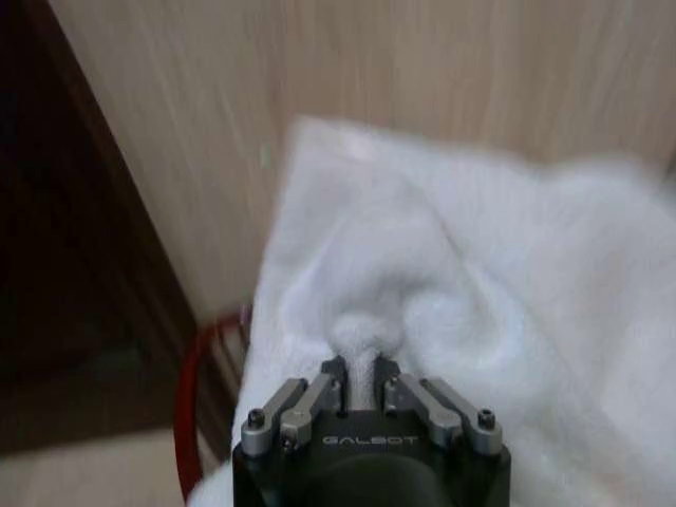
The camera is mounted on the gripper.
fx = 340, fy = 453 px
> Which is farther from the spot the photo was taken from, the spot at 343,129 or the spot at 190,379?
the spot at 190,379
> Distance between the spot at 190,379 and the spot at 343,129 please
about 21.5 centimetres
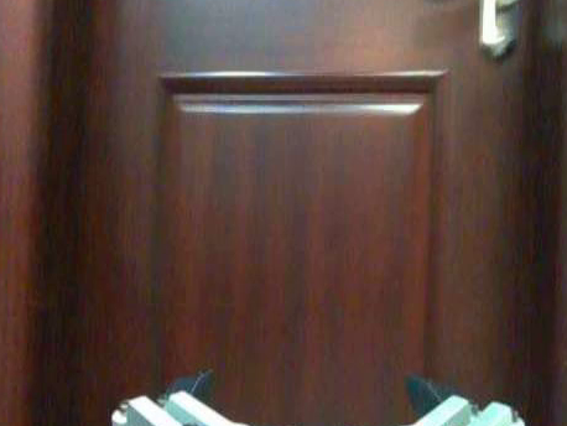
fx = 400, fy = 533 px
> Which is farther from the spot the photo was taken from, the spot at 35,321 or the spot at 121,10?
the spot at 121,10
> Distance between the spot at 354,197 and the spot at 225,151 please
about 19.4 centimetres
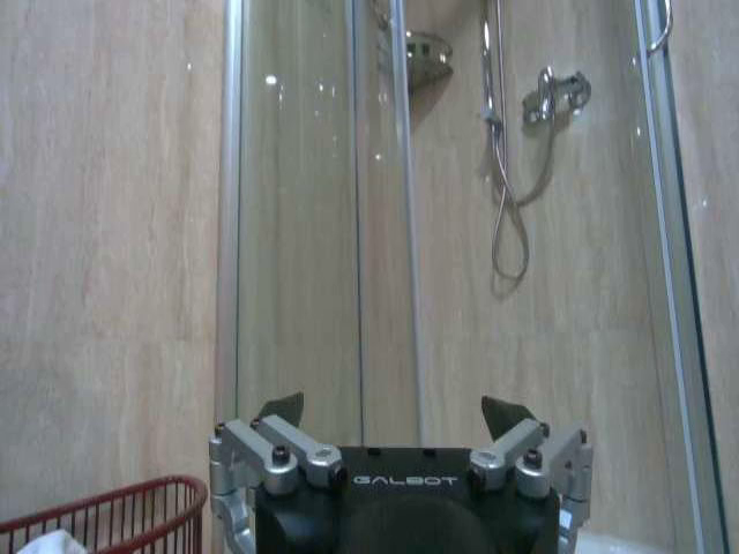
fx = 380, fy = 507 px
> Which is farther from the spot the photo was taken from, the spot at 624,134 or the spot at 134,514?
the spot at 624,134
> Distance between the spot at 632,285 and the spot at 388,65 please
about 90.2 centimetres
